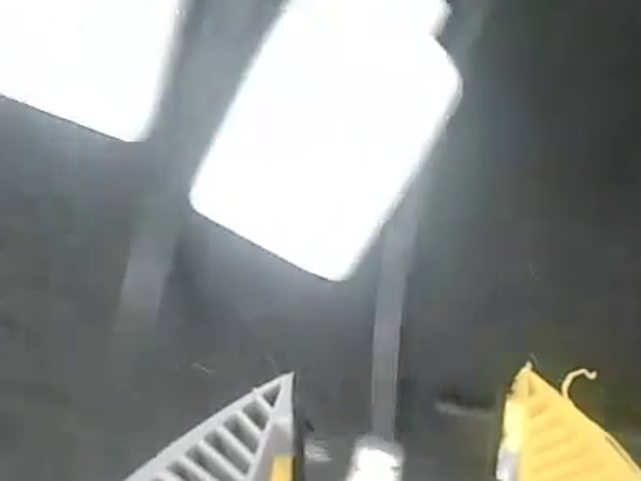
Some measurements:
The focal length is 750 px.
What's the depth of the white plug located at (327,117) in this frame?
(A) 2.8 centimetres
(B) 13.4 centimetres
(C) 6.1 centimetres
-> B
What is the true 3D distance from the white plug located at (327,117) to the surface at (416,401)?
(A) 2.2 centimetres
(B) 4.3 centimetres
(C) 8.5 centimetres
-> C
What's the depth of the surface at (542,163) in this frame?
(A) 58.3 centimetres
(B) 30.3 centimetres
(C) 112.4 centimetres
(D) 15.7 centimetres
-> D
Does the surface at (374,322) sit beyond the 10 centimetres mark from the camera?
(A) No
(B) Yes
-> B
